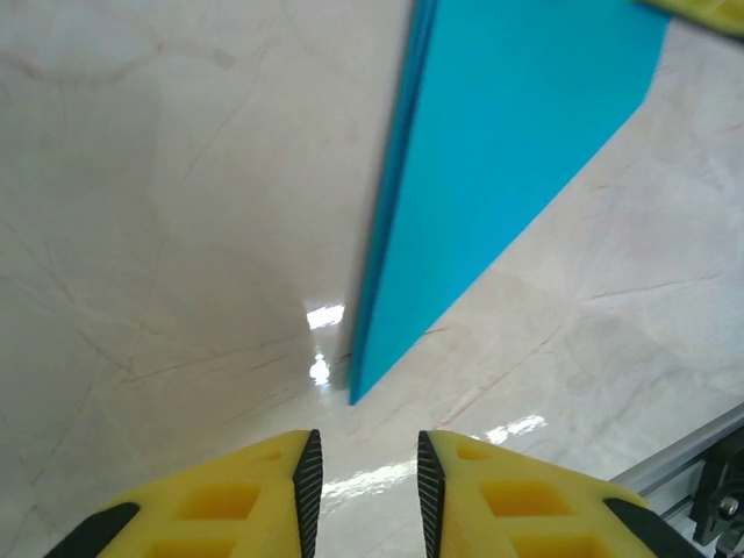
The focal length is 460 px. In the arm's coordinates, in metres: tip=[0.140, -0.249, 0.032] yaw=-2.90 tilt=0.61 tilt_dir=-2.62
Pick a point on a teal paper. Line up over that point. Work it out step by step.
Teal paper: pixel (530, 81)
Going straight down, the gripper lands at: (321, 408)
Error right in the picture ≈ 0.061 m
Error up in the picture ≈ 0.076 m
Picture right, in the arm's axes = (cos(yaw), sin(yaw)) = (cos(-2.90), sin(-2.90)) = (-0.971, -0.239)
Picture up, in the arm's axes = (-sin(yaw), cos(yaw)) = (0.239, -0.971)
Move = error right * picture right + error up * picture up = 0.061 * (-0.971, -0.239) + 0.076 * (0.239, -0.971) = (-0.041, -0.088) m
New position = tip + move = (0.140, -0.249) + (-0.041, -0.088) = (0.099, -0.337) m
Distance to move = sqrt((-0.041)^2 + (-0.088)^2) = 0.097 m
Lined up to begin with (within 0.02 m)? 0.097 >= 0.02, so no
